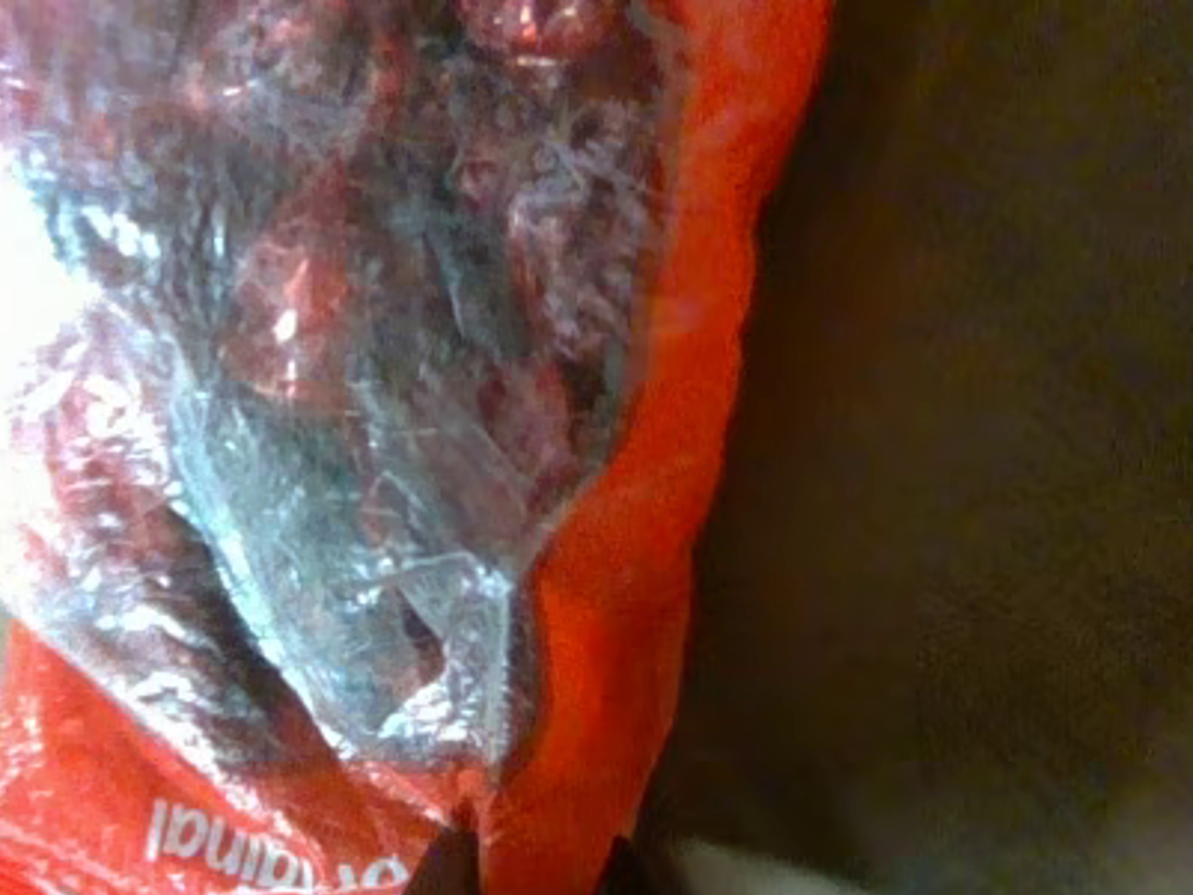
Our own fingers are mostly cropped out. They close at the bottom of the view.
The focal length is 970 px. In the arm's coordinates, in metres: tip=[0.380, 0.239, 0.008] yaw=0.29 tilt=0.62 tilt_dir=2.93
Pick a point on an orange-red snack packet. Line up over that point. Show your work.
Orange-red snack packet: pixel (334, 236)
Where the gripper would land: (607, 821)
Error right in the image ≈ -0.011 m
Error up in the image ≈ 0.061 m
Image right, in the arm's axes = (cos(yaw), sin(yaw)) = (cos(0.29), sin(0.29)) = (0.958, 0.286)
Image up, in the arm's axes = (-sin(yaw), cos(yaw)) = (-0.286, 0.958)
Move = error right * image right + error up * image up = -0.011 * (0.958, 0.286) + 0.061 * (-0.286, 0.958) = (-0.028, 0.055) m
Goal = tip + move = (0.380, 0.239) + (-0.028, 0.055) = (0.352, 0.294) m
Distance to move = sqrt((-0.028)^2 + 0.055^2) = 0.062 m
Lined up before the move (within 0.02 m)? 0.062 >= 0.02, so no
